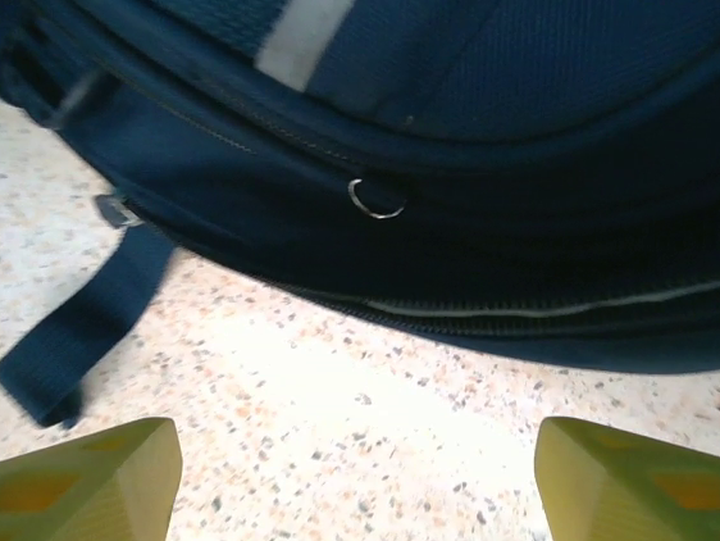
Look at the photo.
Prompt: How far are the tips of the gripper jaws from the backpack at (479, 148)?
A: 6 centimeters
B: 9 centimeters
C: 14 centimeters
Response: A

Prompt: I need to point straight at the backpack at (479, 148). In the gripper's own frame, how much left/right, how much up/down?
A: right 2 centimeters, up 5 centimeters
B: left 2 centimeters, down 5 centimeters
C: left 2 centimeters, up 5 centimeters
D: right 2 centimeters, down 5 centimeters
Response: A

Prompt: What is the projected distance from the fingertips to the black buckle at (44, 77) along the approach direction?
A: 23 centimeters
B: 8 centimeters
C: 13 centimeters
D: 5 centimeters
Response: B

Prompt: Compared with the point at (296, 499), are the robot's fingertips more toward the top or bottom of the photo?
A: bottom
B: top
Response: B

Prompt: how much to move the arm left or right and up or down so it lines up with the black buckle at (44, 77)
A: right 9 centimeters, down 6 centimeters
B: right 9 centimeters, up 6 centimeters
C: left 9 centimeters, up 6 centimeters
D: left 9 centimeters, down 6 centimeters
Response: C

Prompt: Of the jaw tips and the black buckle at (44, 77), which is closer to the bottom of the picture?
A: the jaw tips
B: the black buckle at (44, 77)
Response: A

